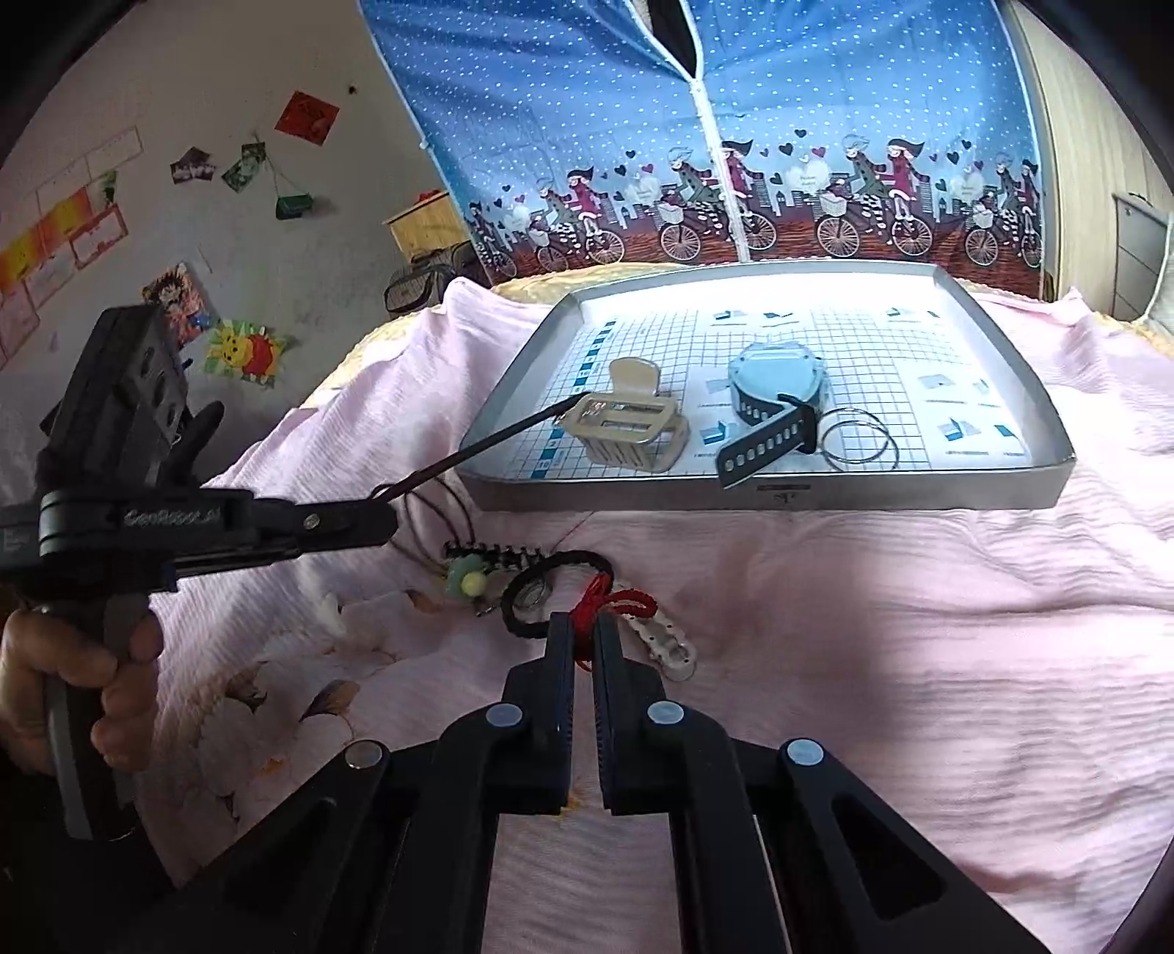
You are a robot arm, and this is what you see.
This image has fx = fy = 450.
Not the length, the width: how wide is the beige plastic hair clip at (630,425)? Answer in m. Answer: 0.059 m
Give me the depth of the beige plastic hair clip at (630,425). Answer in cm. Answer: 24.2 cm
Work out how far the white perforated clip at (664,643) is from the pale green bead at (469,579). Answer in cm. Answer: 9.6 cm
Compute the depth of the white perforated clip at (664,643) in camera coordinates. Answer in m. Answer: 0.163 m
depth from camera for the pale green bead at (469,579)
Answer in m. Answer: 0.207 m
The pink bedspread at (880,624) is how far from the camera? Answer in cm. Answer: 13.6 cm
